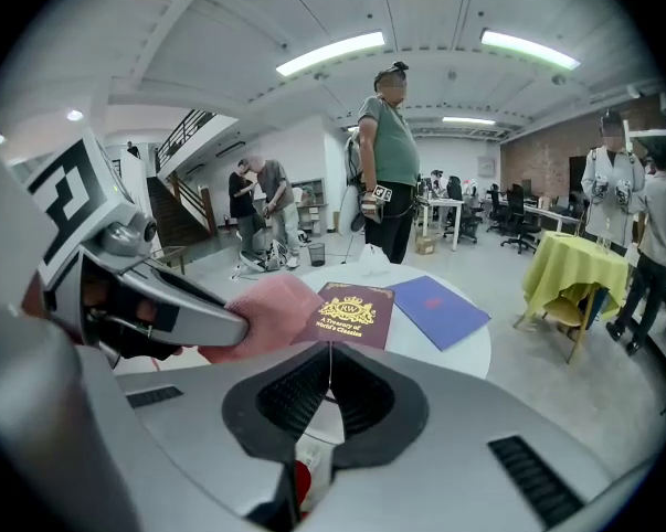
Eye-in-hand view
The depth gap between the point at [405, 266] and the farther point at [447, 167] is 3.18 meters.
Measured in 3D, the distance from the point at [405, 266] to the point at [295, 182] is 4.01 meters.
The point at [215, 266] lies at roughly 2.51 meters from the camera.
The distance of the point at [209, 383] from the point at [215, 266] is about 3.13 meters.
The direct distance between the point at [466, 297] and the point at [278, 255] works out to 2.21 meters.
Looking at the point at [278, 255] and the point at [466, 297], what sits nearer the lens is the point at [466, 297].
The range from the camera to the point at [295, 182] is 3.77 meters.
